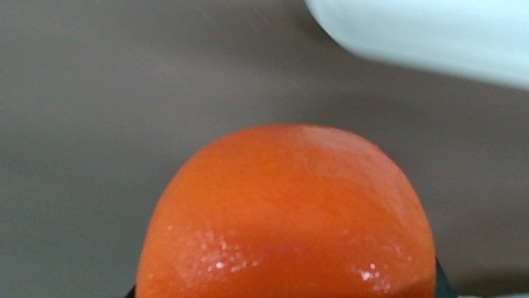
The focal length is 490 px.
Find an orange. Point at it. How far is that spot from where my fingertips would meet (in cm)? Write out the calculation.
Where the fingertips would meet: pixel (299, 263), depth ≈ 16.4 cm
Orange: pixel (288, 259), depth ≈ 10.6 cm
Forward = object depth − fingertip depth = 10.6 − 16.4 = -5.8 cm
Right of the fingertips ≈ 0.1 cm
Down from the fingertips ≈ -2.3 cm
Total distance = √(forward² + right² + down²) = √((-5.8)² + 0.1² + (-2.3)²) = 6.2 cm
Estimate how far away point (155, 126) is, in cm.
24.9
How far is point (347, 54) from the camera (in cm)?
24.1
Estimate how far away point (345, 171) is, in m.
0.122
